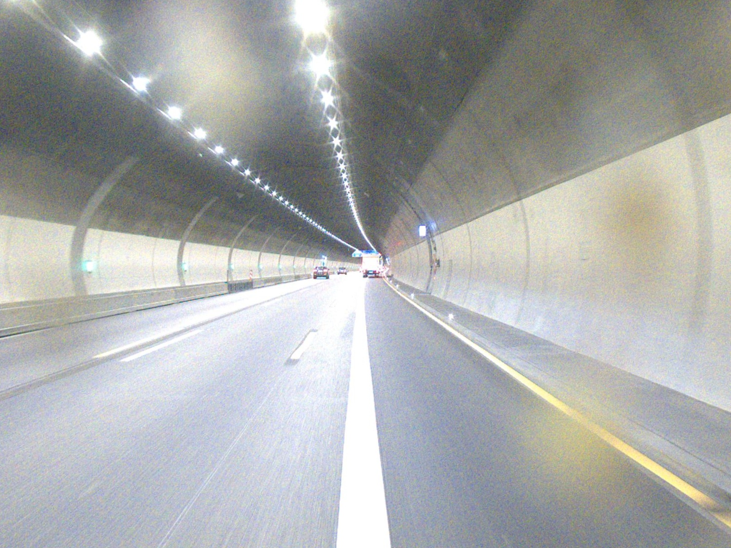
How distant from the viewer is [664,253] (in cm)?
1069

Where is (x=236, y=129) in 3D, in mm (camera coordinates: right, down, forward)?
(-6457, -6873, 39895)

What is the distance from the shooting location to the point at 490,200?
2317cm

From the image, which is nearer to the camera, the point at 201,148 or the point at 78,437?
the point at 78,437

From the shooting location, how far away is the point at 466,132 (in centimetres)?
2119

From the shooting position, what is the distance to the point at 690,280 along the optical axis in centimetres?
980

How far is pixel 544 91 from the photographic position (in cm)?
1377

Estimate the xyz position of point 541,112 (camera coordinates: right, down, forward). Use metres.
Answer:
(3.24, -2.84, 14.64)

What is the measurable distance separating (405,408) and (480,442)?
1.82 metres

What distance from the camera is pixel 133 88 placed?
2736 centimetres

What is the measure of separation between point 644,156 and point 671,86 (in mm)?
1639

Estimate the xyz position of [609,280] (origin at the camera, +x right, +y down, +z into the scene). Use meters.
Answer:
(3.96, 0.10, 12.92)

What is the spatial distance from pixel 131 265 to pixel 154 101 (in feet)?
52.1

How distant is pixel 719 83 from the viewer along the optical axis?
27.6 feet

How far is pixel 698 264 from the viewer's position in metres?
9.61

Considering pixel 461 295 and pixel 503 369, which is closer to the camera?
pixel 503 369

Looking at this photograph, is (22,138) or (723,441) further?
(22,138)

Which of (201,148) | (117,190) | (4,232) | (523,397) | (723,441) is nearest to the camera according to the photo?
(723,441)

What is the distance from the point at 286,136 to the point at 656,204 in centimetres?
3359

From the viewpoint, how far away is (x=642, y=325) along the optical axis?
11.1m

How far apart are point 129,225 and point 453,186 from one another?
68.5ft

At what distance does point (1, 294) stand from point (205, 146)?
47.6 feet

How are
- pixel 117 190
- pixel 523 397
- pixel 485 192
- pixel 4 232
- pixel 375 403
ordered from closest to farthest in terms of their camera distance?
1. pixel 375 403
2. pixel 523 397
3. pixel 485 192
4. pixel 4 232
5. pixel 117 190
